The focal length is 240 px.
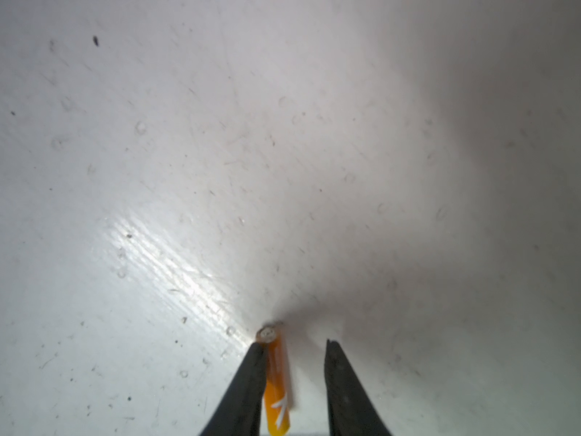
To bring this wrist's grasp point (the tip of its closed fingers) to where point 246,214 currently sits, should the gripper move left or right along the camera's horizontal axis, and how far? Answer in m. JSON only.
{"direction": "left", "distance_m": 0.018}

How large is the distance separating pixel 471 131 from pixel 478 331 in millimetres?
82

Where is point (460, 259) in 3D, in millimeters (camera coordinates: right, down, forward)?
(72, 16, 103)

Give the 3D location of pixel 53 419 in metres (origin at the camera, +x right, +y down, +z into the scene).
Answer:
(-0.105, 0.084, 0.112)

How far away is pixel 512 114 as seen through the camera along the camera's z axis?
3.64 inches

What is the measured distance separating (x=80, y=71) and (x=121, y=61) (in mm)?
15

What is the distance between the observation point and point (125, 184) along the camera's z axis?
0.308 ft

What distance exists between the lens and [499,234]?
10.1 centimetres

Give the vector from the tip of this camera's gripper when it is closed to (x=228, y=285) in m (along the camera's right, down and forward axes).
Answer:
(-0.026, -0.023, 0.007)

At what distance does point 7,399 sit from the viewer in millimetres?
110

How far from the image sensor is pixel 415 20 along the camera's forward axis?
3.39 inches

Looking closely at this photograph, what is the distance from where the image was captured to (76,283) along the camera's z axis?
0.101 metres

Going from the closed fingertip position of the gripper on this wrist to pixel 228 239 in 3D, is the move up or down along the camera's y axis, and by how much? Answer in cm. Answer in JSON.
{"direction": "up", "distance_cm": 4.1}

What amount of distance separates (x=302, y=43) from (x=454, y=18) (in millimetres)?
56

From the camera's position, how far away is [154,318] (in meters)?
0.104

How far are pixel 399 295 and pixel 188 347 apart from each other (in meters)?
0.093

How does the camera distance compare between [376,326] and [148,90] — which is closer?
[148,90]

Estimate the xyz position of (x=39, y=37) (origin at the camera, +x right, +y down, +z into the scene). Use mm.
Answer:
(-87, -58, 85)

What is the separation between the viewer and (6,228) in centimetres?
9.7

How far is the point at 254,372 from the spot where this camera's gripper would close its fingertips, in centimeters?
2.3

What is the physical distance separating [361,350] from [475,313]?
53 millimetres

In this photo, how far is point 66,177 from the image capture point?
93 mm

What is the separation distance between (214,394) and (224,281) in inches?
2.02
